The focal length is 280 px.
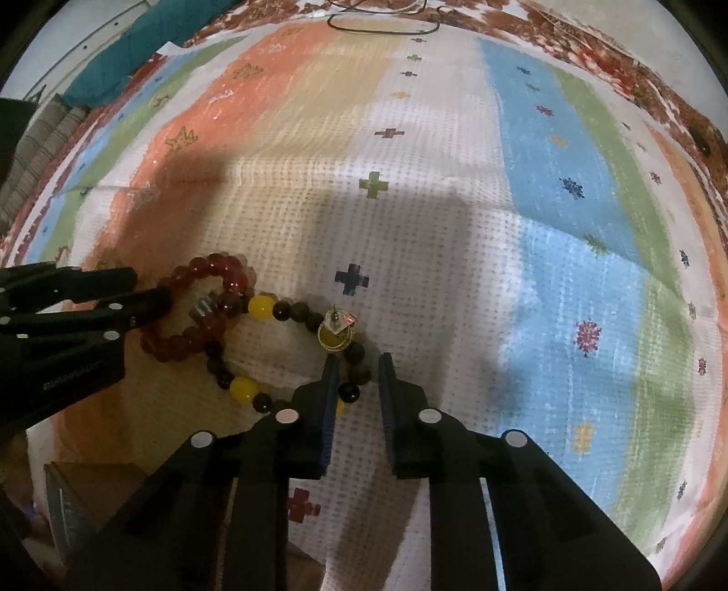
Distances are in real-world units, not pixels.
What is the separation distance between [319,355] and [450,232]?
0.090 metres

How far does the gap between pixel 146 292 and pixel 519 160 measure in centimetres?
25.4

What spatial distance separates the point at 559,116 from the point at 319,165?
25.7 cm

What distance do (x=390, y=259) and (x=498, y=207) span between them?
0.072 meters

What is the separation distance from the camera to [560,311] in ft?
0.410

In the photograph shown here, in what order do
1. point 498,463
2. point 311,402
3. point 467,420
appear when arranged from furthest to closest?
point 467,420 > point 311,402 > point 498,463

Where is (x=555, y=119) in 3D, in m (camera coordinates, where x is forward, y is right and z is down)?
(0.187, 0.193, -0.179)

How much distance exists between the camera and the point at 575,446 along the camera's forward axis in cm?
10.0

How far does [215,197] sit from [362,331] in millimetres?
135

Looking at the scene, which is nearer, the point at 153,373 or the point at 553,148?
the point at 153,373

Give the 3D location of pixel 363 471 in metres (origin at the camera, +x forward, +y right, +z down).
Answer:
(0.108, 0.000, 0.078)

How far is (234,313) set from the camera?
0.429 ft

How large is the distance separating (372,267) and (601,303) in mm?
142

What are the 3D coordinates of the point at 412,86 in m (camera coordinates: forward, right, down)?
(0.197, 0.044, -0.190)

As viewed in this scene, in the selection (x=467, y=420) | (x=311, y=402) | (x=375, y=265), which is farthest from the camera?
(x=375, y=265)

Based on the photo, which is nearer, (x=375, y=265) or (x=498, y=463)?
(x=498, y=463)

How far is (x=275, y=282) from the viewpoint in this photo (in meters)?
0.140

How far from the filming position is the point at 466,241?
13.6 cm

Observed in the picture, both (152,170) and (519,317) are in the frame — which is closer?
(519,317)

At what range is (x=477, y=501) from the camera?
0.045 m

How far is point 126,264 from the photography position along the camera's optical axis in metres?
0.148

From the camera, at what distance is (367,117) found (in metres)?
0.179

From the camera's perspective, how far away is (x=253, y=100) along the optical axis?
202mm
